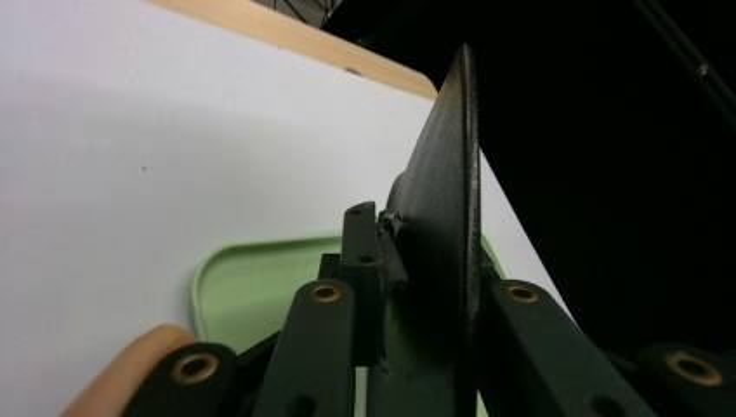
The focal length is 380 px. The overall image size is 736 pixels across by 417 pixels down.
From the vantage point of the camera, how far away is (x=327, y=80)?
44.1 centimetres

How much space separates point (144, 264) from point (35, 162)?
7.9cm

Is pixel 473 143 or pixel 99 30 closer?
pixel 473 143

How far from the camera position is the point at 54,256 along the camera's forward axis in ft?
0.615

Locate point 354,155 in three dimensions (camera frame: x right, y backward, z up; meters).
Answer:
(-0.012, -0.408, 0.057)

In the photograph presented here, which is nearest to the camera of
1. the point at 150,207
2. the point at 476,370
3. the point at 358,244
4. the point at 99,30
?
the point at 476,370

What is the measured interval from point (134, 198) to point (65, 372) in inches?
3.91

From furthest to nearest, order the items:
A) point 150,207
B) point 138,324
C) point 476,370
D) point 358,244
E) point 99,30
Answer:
point 99,30 > point 150,207 > point 138,324 > point 358,244 > point 476,370

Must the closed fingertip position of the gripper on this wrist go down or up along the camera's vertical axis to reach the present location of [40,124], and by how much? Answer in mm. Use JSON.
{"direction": "up", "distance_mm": 54}

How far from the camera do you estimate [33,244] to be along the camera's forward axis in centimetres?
18.5

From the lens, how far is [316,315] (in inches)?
2.59

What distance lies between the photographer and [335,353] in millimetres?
56

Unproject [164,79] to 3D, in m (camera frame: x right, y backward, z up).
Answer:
(-0.154, -0.285, 0.098)

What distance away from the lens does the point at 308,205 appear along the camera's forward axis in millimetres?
324

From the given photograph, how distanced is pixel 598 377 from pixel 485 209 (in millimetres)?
520

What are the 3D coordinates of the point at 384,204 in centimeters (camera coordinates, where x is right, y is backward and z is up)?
(1.9, -40.1, 0.4)

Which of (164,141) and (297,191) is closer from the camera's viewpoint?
(164,141)

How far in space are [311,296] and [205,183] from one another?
0.730ft

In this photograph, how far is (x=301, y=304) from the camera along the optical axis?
6.9 cm

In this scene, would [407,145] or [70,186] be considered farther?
[407,145]

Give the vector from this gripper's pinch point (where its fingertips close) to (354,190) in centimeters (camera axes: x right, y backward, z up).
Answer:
(-2.2, -26.6, 2.4)

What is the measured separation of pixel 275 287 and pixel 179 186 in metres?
0.094

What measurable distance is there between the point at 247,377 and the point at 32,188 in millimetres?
207

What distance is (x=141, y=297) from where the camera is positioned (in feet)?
0.671

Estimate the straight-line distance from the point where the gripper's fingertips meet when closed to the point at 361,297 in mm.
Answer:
35

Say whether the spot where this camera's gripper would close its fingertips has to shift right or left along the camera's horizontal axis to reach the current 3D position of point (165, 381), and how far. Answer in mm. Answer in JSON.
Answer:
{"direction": "left", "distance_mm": 40}

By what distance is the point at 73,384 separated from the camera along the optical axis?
6.67 inches
